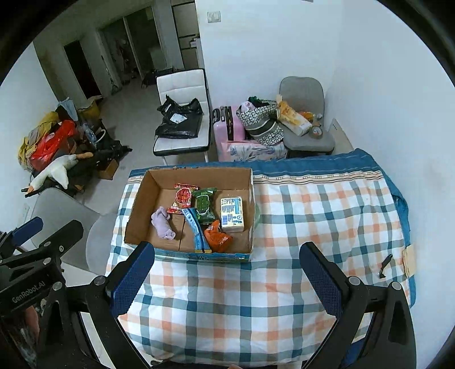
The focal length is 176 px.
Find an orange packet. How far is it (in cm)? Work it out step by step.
Location: (218, 238)
Opposite edges: (208, 226), (226, 250)
Span in the image = sqrt((226 - 208)**2 + (250 - 226)**2) = 30 px
Real span ~ 8.1 cm
Depth = focal length * real span / span in the image = 176 * 8.1 / 30 = 47.5 cm
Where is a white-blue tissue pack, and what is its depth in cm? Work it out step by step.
Location: (232, 213)
Opposite edges: (230, 197), (233, 232)
Span in the image = sqrt((233 - 230)**2 + (232 - 197)**2) = 35 px
Real span ~ 10.0 cm
Depth = focal length * real span / span in the image = 176 * 10.0 / 35 = 50.3 cm
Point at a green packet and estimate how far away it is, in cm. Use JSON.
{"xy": [204, 204], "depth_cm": 50.8}
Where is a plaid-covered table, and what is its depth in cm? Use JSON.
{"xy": [313, 221], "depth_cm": 49.8}
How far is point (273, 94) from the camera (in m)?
1.210
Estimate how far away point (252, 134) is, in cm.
120.6
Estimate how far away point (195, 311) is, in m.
0.371
